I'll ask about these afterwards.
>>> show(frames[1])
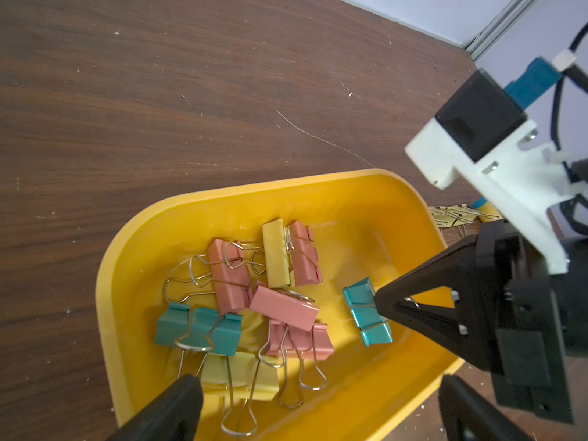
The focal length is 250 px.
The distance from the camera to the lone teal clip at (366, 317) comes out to 20.7 centimetres.
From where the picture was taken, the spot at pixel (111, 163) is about 21.1 centimetres away.
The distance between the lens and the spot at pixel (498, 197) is 10.6 centimetres.
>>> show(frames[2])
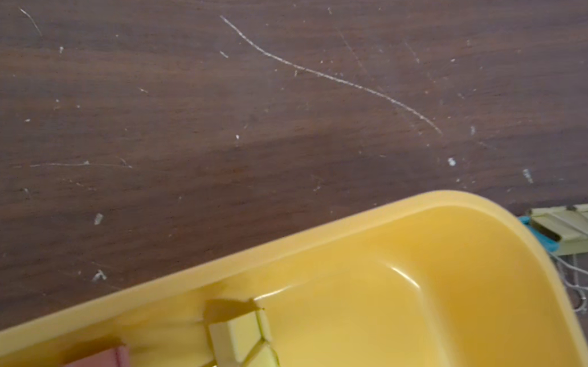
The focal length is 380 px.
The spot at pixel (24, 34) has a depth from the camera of 17.0 centimetres.
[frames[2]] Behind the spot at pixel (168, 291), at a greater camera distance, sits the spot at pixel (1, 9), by 6.5 centimetres.
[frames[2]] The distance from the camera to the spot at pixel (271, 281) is 17.9 centimetres.
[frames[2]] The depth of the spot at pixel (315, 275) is 19.0 centimetres.
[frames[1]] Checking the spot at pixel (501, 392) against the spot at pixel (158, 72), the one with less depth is the spot at pixel (501, 392).
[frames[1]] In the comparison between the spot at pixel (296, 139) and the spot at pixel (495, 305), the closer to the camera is the spot at pixel (495, 305).
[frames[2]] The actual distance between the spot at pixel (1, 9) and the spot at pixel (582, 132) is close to 36.0 centimetres.
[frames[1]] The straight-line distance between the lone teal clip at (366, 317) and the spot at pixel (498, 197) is 13.8 centimetres.
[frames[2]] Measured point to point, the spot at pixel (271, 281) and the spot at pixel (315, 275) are 2.4 centimetres apart.
